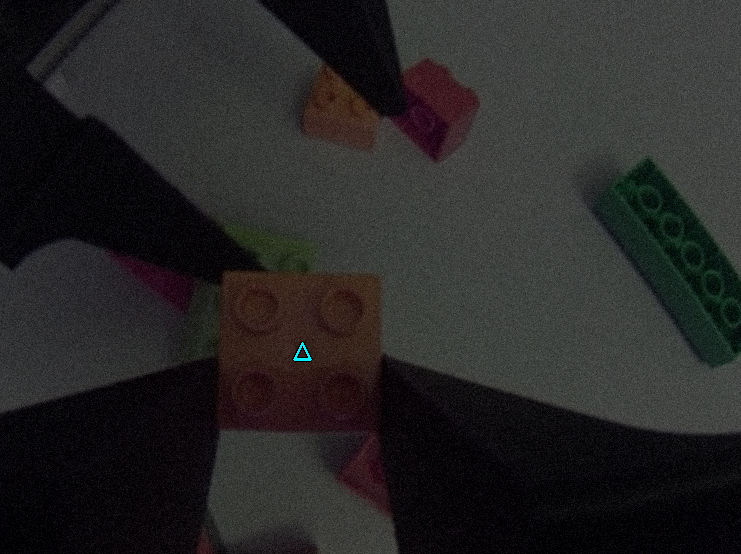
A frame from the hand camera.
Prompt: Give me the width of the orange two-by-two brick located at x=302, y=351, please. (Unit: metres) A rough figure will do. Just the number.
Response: 0.03

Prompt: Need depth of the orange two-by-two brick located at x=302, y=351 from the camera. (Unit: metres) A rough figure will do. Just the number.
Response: 0.11

